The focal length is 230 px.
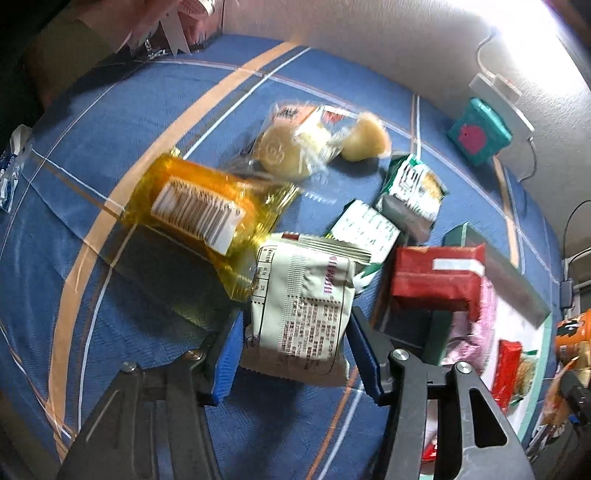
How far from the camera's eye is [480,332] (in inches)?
4.68

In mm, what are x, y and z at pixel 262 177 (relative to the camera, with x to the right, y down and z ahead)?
(-22, -51, 146)

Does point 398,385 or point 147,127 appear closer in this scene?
point 398,385

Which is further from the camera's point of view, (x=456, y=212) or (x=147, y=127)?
(x=456, y=212)

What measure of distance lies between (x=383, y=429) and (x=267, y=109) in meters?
0.305

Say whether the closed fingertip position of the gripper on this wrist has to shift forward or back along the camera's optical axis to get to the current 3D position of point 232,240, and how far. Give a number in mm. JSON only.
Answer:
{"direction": "back", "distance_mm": 25}

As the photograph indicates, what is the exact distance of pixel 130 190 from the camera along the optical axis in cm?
14.7

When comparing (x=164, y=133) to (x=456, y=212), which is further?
(x=456, y=212)

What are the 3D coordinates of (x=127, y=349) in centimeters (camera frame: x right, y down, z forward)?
(-11.5, 6.7, 11.5)

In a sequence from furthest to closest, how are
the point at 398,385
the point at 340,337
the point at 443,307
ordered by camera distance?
the point at 443,307 → the point at 340,337 → the point at 398,385

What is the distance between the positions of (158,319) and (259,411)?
3.51 inches

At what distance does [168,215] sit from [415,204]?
0.171 meters

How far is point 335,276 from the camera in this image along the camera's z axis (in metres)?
0.109

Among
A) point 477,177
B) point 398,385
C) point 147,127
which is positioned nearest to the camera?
point 398,385

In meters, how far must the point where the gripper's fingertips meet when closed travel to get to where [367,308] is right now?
0.057

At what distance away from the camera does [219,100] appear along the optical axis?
0.192 meters

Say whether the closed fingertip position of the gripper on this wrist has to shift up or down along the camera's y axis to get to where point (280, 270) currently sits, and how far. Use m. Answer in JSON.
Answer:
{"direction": "up", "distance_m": 0.027}

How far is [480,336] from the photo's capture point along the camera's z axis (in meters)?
0.117

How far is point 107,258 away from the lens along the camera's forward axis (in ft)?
0.423

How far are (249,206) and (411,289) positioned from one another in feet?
0.372

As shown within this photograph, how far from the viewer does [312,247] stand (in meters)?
0.118

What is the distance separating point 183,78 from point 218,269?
0.880 ft

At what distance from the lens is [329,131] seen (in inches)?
5.69

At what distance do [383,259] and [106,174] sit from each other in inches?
9.58

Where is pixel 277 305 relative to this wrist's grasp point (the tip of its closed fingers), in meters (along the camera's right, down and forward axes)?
(-0.008, -0.010, -0.023)

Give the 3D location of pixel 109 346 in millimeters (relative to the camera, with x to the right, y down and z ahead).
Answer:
(-132, 67, 111)

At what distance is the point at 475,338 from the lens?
118mm
